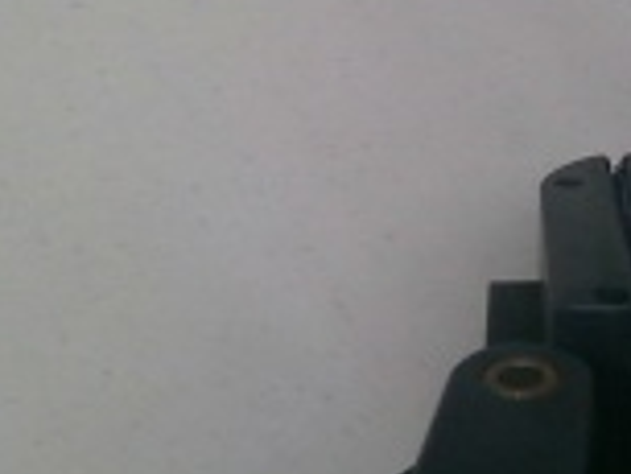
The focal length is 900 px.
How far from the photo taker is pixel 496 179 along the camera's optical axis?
0.380 ft

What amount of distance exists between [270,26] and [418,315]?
47mm

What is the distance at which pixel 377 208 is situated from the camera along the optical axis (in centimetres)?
12.0

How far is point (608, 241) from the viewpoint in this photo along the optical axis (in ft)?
0.26

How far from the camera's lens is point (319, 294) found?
0.395 feet

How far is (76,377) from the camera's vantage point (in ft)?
0.42

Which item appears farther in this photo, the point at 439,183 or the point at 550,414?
the point at 439,183

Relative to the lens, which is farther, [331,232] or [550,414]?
[331,232]

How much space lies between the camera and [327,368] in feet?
0.39

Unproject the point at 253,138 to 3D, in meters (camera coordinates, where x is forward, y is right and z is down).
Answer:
(0.128, -0.008, -0.014)

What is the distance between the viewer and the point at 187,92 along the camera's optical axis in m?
0.13

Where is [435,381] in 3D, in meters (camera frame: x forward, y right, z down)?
(0.113, 0.015, 0.018)

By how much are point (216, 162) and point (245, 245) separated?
0.041ft

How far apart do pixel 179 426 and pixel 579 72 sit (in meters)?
0.07

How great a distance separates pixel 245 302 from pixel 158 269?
0.01 metres

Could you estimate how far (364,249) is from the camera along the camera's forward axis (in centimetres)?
12.0

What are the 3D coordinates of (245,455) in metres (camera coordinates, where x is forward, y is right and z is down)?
(0.119, -0.008, 0.027)

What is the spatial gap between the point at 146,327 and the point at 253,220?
0.02 m

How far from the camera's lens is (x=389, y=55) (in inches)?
4.88

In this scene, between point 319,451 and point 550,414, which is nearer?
point 550,414
